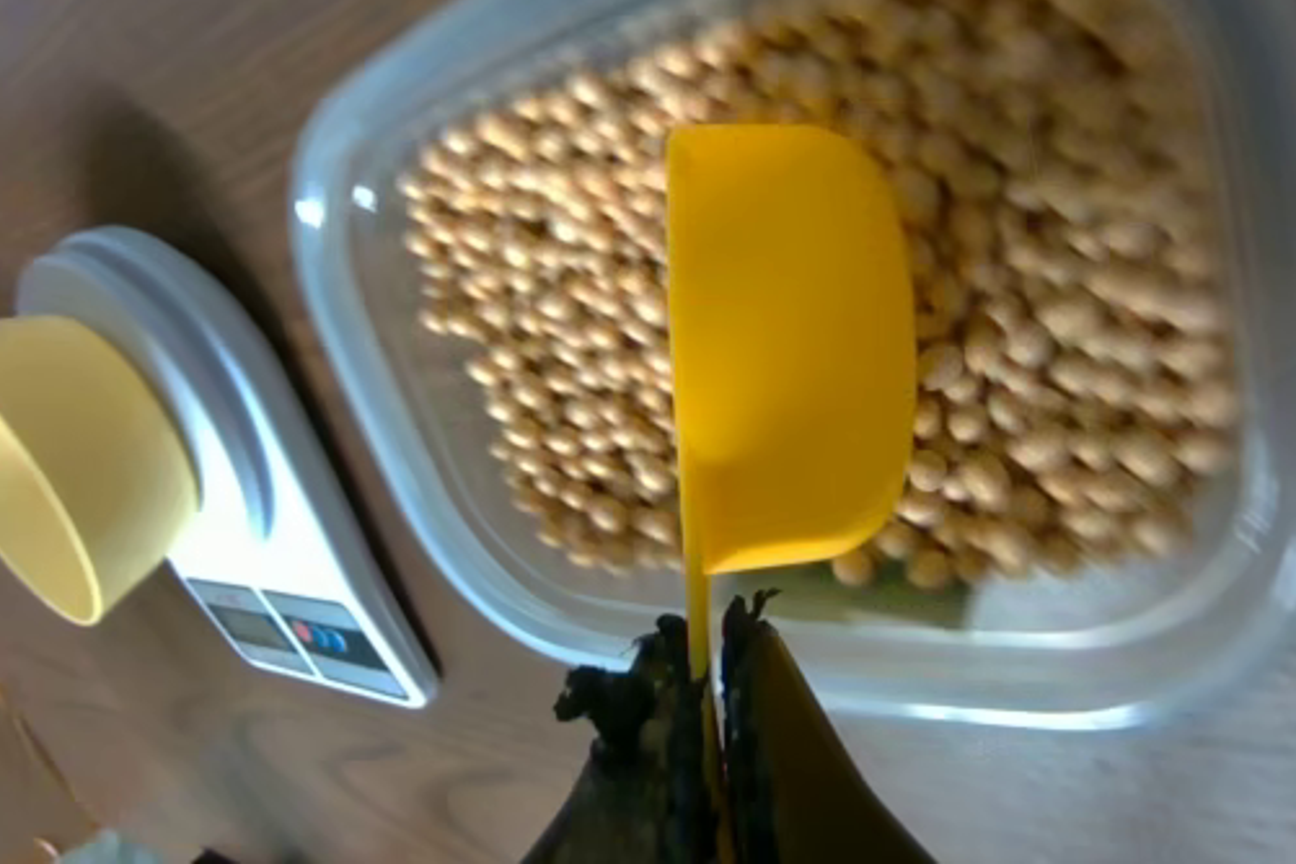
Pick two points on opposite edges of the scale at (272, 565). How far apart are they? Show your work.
Actual span ≈ 22.0 cm
Edge pixels: (85, 233), (366, 698)
Span in the image = √((366 − 85)² + (698 − 233)²) = 543 px
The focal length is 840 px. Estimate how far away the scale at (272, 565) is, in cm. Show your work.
Distance from the camera = focal length × actual span ÷ span in the image = 840 × 22.0 ÷ 543 = 34.0 cm
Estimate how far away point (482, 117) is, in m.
0.145
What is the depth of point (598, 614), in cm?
16.8
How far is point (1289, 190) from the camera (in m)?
0.095
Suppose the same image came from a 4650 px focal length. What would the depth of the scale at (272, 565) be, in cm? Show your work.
Distance from the camera = focal length × actual span ÷ span in the image = 4650 × 22.0 ÷ 543 = 188.4 cm
